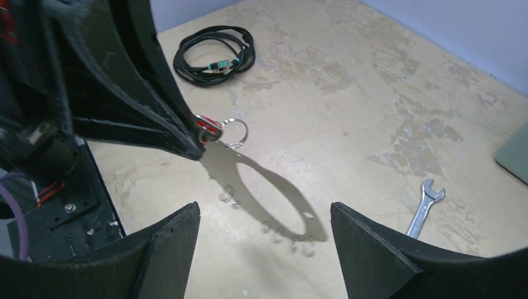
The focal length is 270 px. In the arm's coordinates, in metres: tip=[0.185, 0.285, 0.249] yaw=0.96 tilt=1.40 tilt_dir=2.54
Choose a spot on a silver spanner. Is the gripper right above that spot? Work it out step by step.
Silver spanner: at (431, 196)
Going straight down, the gripper lands at: (272, 276)
Offset right in the picture ≈ 0.233 m
Offset up in the picture ≈ 0.105 m
Picture right, in the arm's axes = (cos(yaw), sin(yaw)) = (cos(0.96), sin(0.96)) = (0.574, 0.819)
Picture up, in the arm's axes = (-sin(yaw), cos(yaw)) = (-0.819, 0.574)
Move = offset right × picture right + offset up × picture up = 0.233 × (0.574, 0.819) + 0.105 × (-0.819, 0.574) = (0.048, 0.251) m
Target = tip + move = (0.185, 0.285) + (0.048, 0.251) = (0.233, 0.536) m
Distance to move = √(0.048² + 0.251²) = 0.256 m
Lined up (within 0.02 m)? 0.256 ≥ 0.02, so no
